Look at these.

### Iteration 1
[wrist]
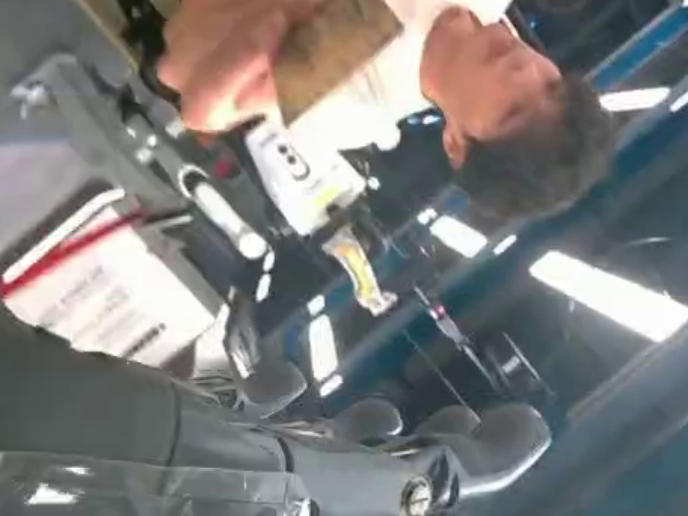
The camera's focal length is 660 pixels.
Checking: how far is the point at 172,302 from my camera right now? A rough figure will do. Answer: 6.3 metres
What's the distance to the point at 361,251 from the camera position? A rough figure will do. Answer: 2.2 metres
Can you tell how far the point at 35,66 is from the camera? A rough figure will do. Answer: 3.4 metres

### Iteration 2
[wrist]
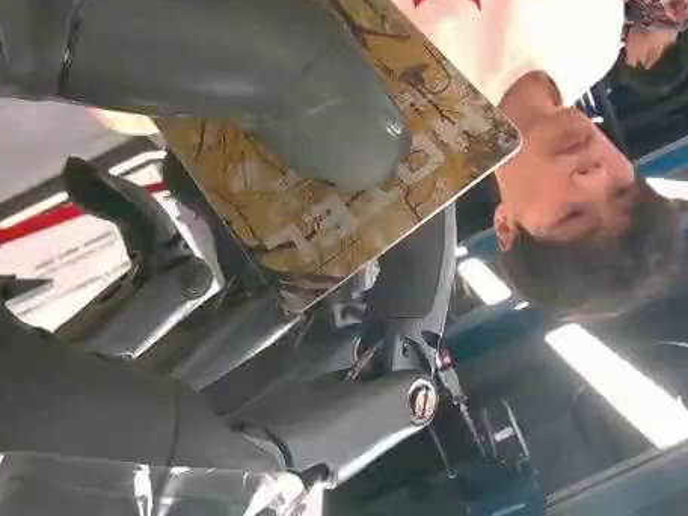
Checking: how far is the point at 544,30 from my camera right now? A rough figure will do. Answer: 0.8 metres
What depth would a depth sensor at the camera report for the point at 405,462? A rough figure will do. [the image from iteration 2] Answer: 3.6 metres

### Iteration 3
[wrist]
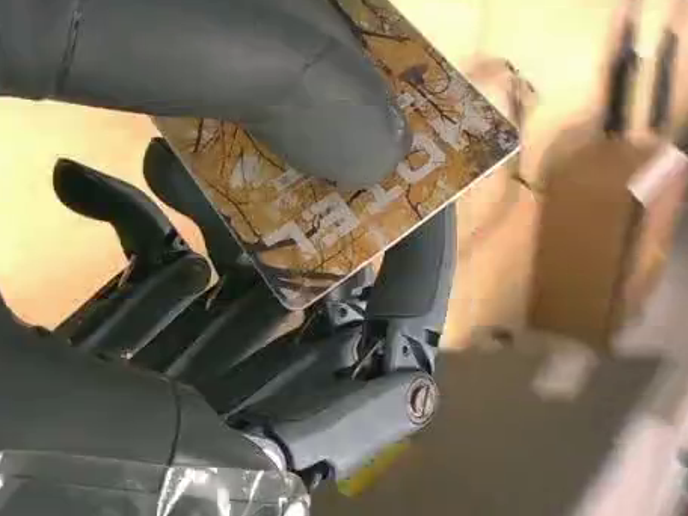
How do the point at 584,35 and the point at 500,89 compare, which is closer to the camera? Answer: The point at 500,89
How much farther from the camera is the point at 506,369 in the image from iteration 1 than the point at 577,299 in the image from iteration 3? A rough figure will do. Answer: 1.4 metres
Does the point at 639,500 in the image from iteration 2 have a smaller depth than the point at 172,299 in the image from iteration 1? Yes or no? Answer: Yes

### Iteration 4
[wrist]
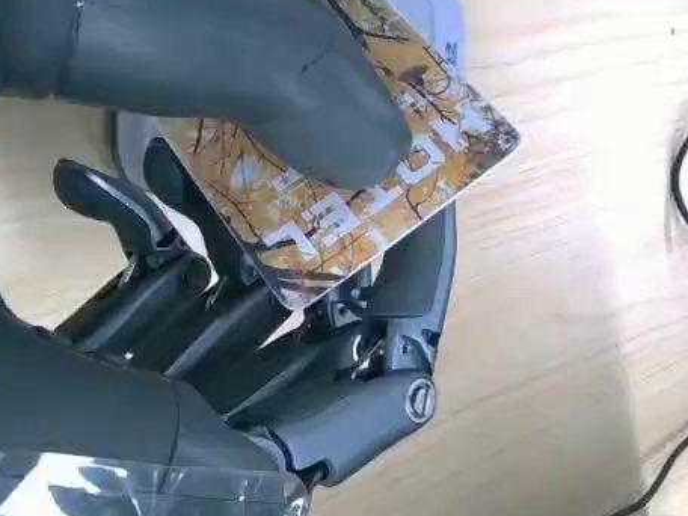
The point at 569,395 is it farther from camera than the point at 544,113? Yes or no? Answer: Yes

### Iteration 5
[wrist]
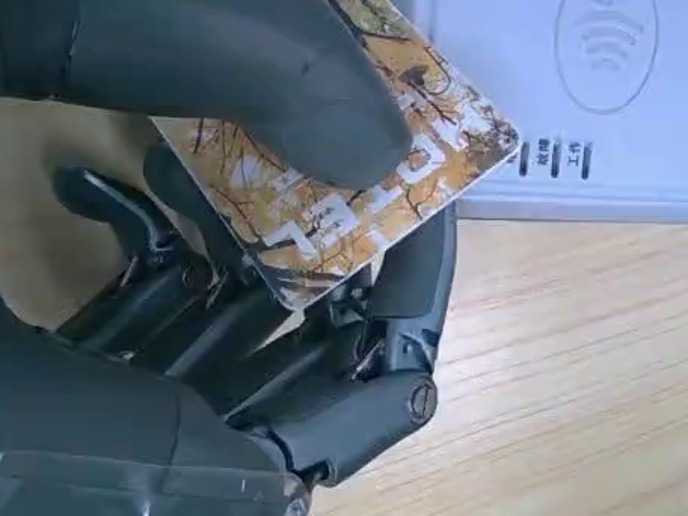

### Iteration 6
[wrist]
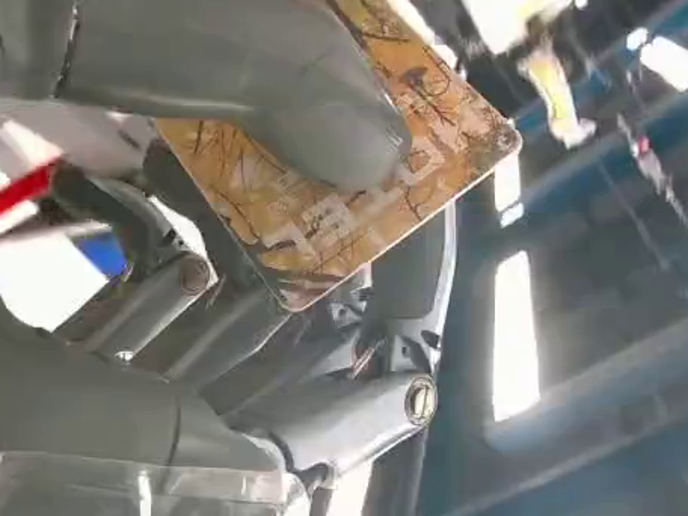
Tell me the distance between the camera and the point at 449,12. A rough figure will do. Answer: 2.1 metres
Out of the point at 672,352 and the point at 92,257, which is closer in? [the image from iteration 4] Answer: The point at 92,257
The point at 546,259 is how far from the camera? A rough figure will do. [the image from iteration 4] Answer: 0.3 metres
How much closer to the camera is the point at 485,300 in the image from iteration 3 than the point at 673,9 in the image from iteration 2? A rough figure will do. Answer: 1.4 metres
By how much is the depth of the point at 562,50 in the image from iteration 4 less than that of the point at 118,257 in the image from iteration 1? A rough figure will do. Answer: 5.8 metres
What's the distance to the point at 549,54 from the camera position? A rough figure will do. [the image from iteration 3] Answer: 0.7 metres
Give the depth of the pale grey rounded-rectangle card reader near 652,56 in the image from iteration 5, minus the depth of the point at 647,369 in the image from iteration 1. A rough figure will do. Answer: -2.2 metres
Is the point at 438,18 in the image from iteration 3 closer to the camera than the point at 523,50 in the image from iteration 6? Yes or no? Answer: Yes
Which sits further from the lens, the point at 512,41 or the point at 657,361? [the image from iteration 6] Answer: The point at 657,361
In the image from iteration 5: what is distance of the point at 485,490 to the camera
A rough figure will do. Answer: 0.2 metres
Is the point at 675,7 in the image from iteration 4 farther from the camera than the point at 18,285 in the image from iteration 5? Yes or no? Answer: Yes
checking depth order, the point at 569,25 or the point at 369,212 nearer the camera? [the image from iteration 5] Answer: The point at 369,212
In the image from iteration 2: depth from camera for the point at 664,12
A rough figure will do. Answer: 2.2 metres
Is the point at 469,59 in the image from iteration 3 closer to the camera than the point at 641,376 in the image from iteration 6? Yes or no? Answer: Yes
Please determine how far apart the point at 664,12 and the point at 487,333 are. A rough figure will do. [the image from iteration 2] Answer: 2.3 metres
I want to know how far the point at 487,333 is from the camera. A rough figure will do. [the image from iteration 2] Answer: 4.0 metres
